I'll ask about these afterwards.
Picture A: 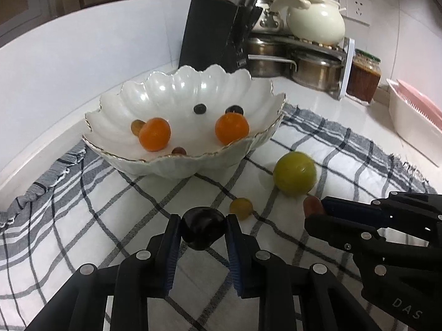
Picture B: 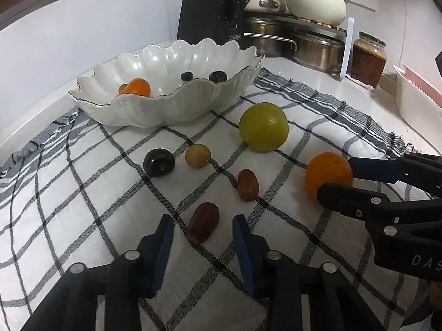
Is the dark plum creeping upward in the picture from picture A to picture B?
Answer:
yes
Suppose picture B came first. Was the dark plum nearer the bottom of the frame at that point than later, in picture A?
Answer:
no
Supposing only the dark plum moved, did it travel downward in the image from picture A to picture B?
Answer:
no
